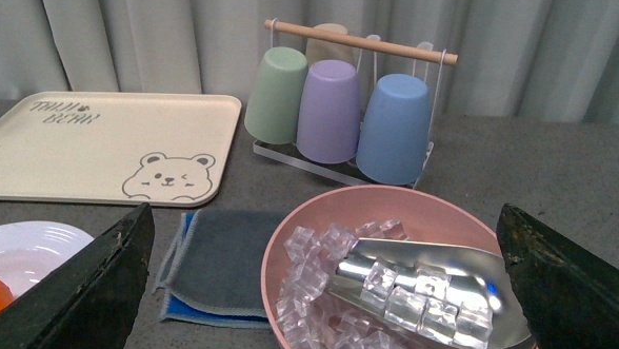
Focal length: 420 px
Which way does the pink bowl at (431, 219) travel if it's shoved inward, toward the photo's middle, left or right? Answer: Left
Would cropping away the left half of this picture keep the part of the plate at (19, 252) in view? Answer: No
